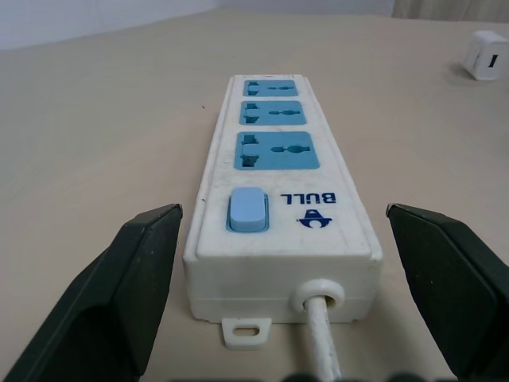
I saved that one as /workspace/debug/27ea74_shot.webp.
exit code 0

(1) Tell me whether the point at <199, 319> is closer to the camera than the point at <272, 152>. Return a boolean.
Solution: True
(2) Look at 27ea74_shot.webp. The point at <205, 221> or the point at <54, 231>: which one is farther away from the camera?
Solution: The point at <54, 231>.
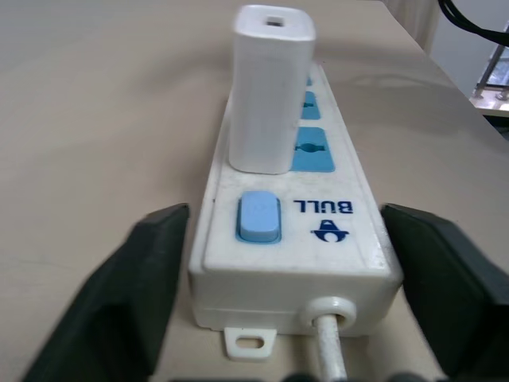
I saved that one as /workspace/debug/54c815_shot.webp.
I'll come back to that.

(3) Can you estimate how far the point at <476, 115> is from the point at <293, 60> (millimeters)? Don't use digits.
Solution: Two hundred sixteen millimetres.
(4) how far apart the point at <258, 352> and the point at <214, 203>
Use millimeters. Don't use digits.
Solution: Forty-eight millimetres.
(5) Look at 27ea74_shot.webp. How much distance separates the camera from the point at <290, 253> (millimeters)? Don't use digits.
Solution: Eighty-seven millimetres.
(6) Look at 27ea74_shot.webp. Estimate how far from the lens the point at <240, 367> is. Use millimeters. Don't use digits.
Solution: Ninety-three millimetres.
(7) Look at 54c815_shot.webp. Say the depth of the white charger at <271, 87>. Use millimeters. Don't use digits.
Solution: Eighty-seven millimetres.
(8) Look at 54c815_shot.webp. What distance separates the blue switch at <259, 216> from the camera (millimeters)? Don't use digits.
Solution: Ninety-two millimetres.
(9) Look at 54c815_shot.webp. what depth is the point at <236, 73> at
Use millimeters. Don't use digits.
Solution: Eighty-nine millimetres.
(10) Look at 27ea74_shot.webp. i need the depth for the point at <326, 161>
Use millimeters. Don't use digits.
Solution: One hundred twenty-five millimetres.
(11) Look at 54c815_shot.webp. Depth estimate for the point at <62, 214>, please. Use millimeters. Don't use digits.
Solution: One hundred thirty-five millimetres.
